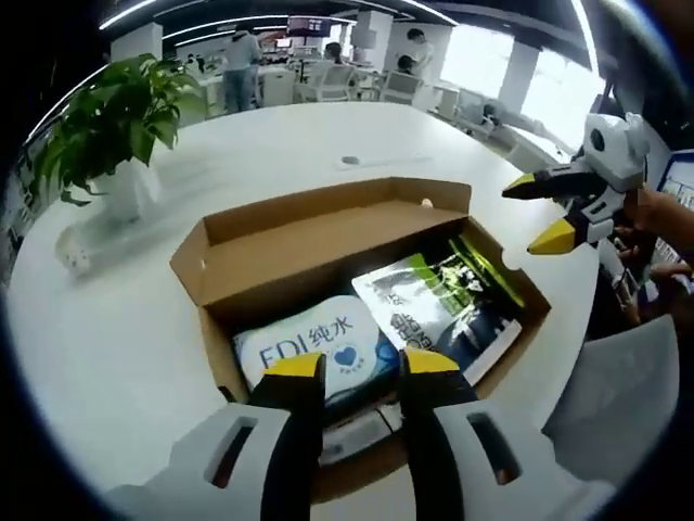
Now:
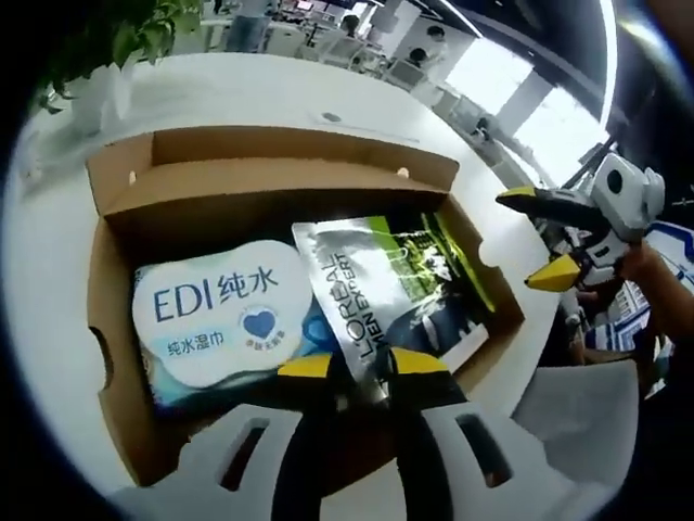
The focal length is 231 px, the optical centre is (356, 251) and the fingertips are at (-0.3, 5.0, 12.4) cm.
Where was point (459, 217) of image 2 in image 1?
[480, 234]
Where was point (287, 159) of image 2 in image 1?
[327, 215]
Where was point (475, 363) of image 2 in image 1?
[512, 353]
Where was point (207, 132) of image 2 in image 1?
[251, 210]
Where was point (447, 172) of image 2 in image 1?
[463, 196]
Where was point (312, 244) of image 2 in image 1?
[370, 291]
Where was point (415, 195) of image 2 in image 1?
[441, 227]
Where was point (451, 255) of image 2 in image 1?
[480, 269]
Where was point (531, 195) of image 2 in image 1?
[532, 181]
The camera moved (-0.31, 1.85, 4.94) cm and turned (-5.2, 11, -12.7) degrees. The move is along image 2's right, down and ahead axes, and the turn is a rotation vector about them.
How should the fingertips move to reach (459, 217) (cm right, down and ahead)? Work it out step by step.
In image 1: (480, 234)
Lens distortion: too large to triangulate
Depth ≈ 21.4 cm
Right of the camera ≈ 10.3 cm
Down from the camera ≈ -3.4 cm
Offset = (right, down, depth) − fingertips = (10.3, -3.4, 21.4) − (-0.3, 5.0, 12.4) = (10.6, -8.4, 9.0) cm
Between the fingers? no
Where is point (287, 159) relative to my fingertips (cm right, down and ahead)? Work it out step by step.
In image 1: (327, 215)
Lens distortion: too large to triangulate
Depth ≈ 25.9 cm
Right of the camera ≈ -8.4 cm
Down from the camera ≈ -11.4 cm
Offset = (right, down, depth) − fingertips = (-8.4, -11.4, 25.9) − (-0.3, 5.0, 12.4) = (-8.1, -16.4, 13.5) cm
Between the fingers? no
